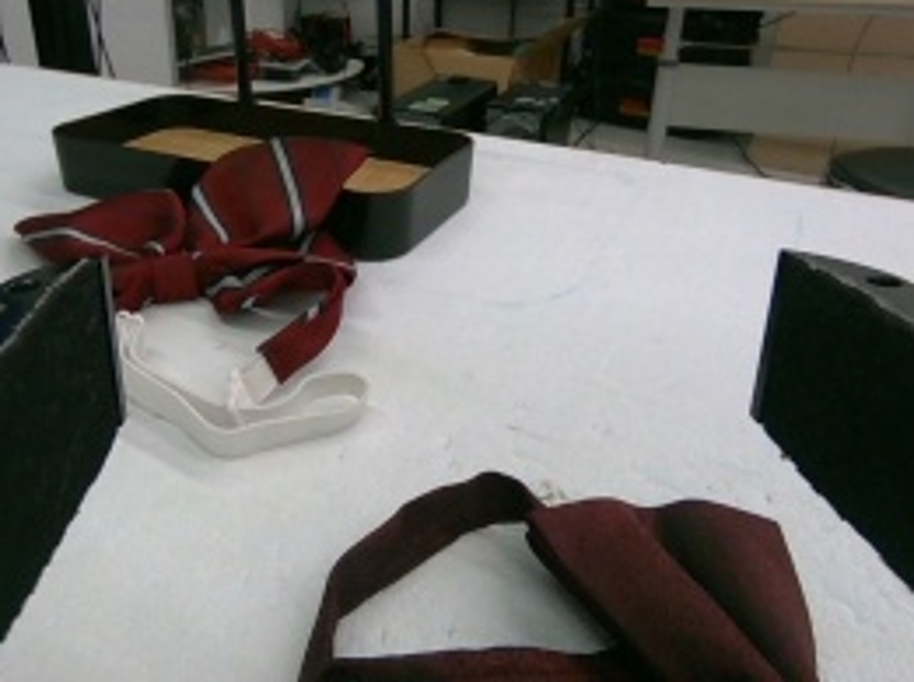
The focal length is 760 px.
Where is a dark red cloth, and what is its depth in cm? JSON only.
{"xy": [681, 568], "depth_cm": 14.6}
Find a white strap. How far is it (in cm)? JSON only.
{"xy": [239, 428], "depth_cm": 20.5}
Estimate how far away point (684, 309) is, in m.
0.271
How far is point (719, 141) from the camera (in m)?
2.655
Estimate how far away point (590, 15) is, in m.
2.721
